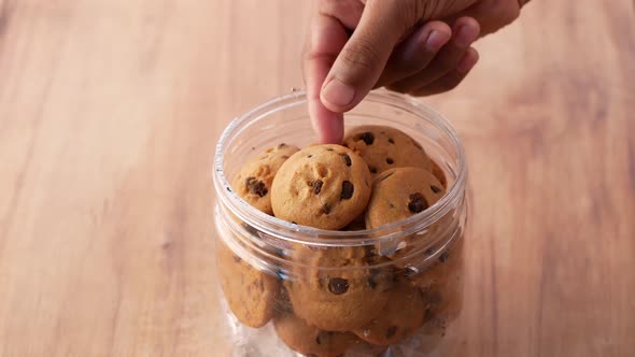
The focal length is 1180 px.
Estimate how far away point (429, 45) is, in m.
0.571
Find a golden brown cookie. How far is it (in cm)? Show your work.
Location: (338, 288)
Edges: (284, 285), (390, 288)
Span in the image = √((390 − 284)² + (288 − 285)²) = 106 px
True span ≈ 4.4 cm
Distance from the camera = focal length × true span / span in the image = 1180 × 4.4 / 106 = 49.0 cm
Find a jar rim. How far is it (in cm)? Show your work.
Location: (323, 233)
Edges: (215, 182), (465, 175)
Span in the image = √((465 − 215)² + (182 − 175)²) = 250 px
True span ≈ 10.4 cm
Distance from the camera = focal length × true span / span in the image = 1180 × 10.4 / 250 = 49.1 cm
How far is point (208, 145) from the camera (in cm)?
67.3
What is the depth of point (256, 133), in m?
0.577
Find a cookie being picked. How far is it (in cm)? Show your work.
Location: (321, 187)
Edges: (271, 199), (369, 176)
Span in the image = √((369 − 271)² + (199 − 176)²) = 101 px
True span ≈ 4.1 cm
Distance from the camera = focal length × true span / span in the image = 1180 × 4.1 / 101 = 47.9 cm
